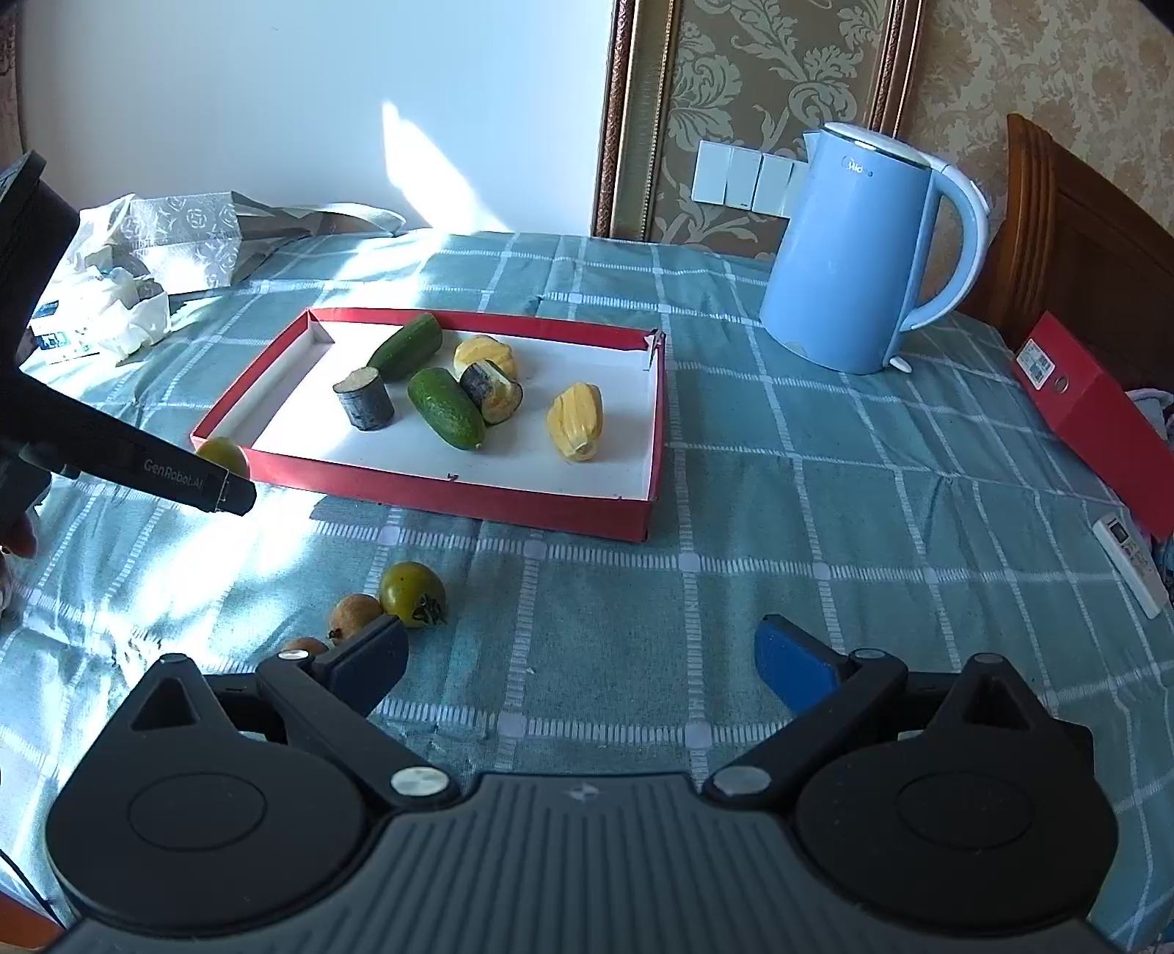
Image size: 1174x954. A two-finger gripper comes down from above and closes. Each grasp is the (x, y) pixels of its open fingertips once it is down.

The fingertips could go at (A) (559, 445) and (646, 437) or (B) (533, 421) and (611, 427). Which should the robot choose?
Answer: B

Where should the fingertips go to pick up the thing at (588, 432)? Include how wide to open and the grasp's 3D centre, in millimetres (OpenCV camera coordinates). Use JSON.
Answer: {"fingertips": [[532, 430], [613, 437]], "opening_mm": 54, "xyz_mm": [-6, -37, 366]}

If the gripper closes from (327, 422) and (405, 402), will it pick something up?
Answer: Yes

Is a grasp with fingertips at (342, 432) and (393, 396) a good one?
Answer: Yes

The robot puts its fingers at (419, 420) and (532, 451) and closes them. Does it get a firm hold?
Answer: No

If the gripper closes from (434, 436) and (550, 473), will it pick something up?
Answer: No

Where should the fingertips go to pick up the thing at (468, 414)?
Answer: [[401, 418], [528, 413]]

